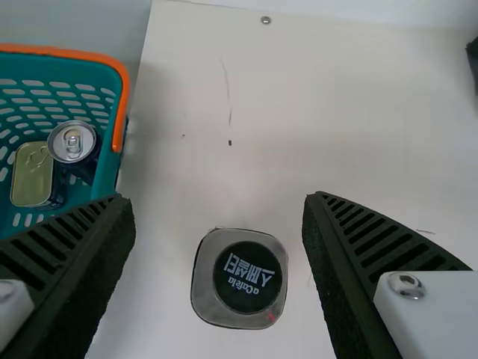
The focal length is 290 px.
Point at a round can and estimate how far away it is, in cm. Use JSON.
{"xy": [73, 141], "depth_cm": 33.7}
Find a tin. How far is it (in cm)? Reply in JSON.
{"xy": [39, 179], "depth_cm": 42.2}
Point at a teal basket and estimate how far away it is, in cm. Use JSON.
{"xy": [48, 90], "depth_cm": 38.9}
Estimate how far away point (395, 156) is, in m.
0.377
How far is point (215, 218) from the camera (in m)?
0.334
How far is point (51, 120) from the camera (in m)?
0.449
